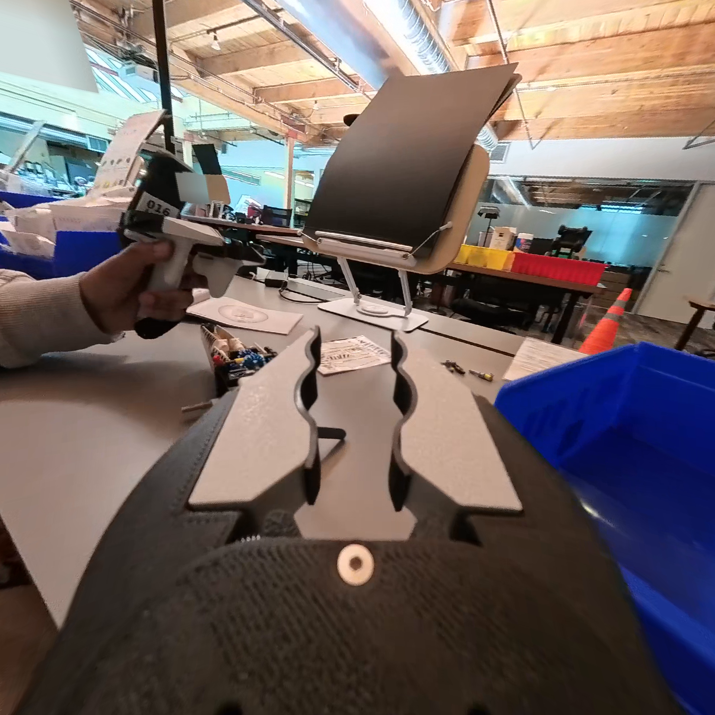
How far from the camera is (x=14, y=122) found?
457.9 centimetres

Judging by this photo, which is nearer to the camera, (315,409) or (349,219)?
(315,409)

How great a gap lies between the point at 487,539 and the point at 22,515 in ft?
0.813

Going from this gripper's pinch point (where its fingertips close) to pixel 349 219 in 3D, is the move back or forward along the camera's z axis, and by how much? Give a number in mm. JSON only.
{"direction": "forward", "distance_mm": 434}

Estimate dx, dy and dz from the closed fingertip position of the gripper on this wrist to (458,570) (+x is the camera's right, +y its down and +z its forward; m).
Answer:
(0.017, 0.049, -0.103)

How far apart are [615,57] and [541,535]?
6160 mm

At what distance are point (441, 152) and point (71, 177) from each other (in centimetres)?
686.4

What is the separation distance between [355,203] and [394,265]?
0.528ft

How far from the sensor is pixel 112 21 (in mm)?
4381

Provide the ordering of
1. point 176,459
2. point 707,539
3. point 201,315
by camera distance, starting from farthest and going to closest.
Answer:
point 201,315, point 707,539, point 176,459

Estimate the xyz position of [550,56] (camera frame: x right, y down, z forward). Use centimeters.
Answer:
(260.1, -404.3, 403.4)

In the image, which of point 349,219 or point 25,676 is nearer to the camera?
point 25,676

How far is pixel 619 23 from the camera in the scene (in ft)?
11.192

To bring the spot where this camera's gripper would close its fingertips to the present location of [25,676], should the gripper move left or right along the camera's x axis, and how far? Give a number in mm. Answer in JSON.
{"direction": "left", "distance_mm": 159}

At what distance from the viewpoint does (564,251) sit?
1878 mm

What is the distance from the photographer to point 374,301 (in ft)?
2.655

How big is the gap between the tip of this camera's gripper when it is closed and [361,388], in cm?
21.1

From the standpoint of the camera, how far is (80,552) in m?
0.157

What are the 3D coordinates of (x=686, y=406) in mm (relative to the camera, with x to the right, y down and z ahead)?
(325, 48, 296)

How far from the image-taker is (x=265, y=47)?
4838mm

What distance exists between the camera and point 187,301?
13.00 inches

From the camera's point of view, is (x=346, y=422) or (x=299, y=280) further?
(x=299, y=280)

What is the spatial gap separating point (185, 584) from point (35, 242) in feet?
2.504

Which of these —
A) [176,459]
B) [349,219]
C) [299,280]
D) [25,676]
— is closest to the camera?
[176,459]

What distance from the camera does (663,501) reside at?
24.6 cm

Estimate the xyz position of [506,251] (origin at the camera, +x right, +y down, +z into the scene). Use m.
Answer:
(0.787, -0.558, 1.586)

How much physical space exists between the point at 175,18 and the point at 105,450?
21.543 feet
